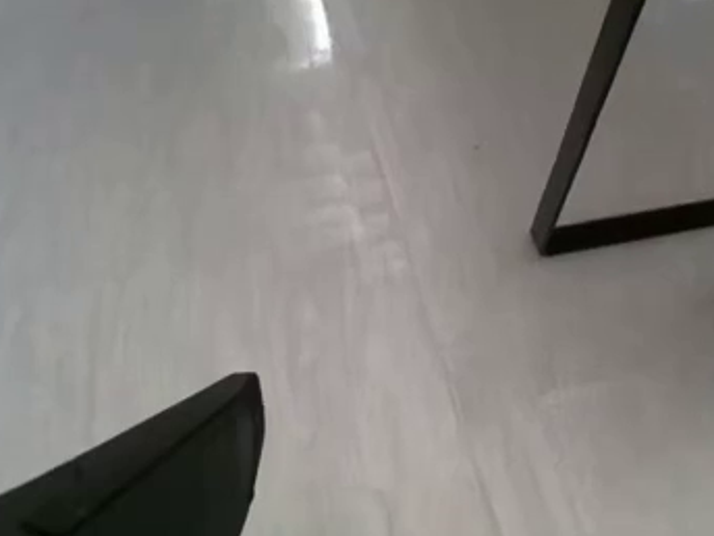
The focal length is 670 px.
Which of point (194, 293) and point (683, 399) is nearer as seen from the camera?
point (683, 399)

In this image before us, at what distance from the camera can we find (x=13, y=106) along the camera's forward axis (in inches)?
10.59

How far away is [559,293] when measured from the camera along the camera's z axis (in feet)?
0.73

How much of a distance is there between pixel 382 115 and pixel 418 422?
123mm

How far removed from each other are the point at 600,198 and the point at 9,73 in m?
0.23

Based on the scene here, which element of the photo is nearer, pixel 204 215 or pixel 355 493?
pixel 355 493

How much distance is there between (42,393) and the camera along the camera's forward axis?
0.693 feet

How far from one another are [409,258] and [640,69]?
13.8 cm

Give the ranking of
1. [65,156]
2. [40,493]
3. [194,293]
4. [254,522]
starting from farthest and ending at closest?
1. [65,156]
2. [194,293]
3. [254,522]
4. [40,493]

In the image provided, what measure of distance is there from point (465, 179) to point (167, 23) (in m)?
0.14

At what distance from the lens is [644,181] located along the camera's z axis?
0.809 ft

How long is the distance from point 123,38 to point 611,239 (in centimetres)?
20.9

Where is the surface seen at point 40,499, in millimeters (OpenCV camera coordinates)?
(-31, 23, 69)

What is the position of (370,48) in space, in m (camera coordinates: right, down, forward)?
(0.007, -0.090, 0.283)

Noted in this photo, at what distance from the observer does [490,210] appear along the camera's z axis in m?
0.24

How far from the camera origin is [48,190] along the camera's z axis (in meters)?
0.25

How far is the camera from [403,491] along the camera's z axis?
192 mm

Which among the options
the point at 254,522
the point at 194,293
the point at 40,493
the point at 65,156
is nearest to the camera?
the point at 40,493

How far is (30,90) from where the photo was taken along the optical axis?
273 millimetres

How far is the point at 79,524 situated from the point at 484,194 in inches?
7.94

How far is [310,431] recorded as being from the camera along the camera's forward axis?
0.20 metres

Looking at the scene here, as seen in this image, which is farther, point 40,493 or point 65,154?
point 65,154

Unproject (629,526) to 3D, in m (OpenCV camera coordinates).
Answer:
(0.080, 0.075, 0.185)
